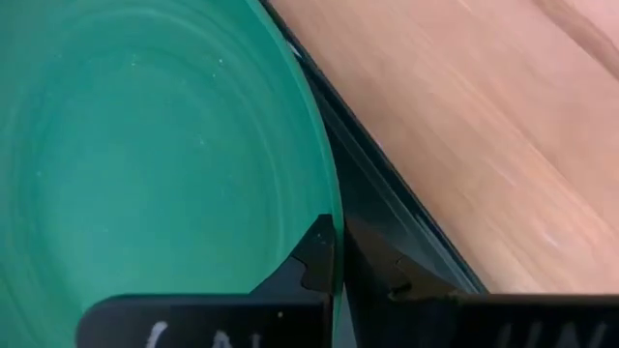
Prompt: Range to point (322, 54)?
[1] 22.4 cm
[2] 14.4 cm
Response: 1

Prompt: depth from camera for point (60, 62)
[1] 8.6 cm
[2] 16.6 cm
Response: 2

Prompt: For the log: distance between point (575, 29) and point (322, 54)?
[1] 21.9 cm
[2] 6.3 cm
[3] 14.4 cm
[4] 9.5 cm
Response: 3

Prompt: How long would a straight line from point (63, 267) to point (60, 62) be?
[1] 7.5 cm
[2] 27.7 cm
[3] 11.6 cm
[4] 18.0 cm
Response: 3

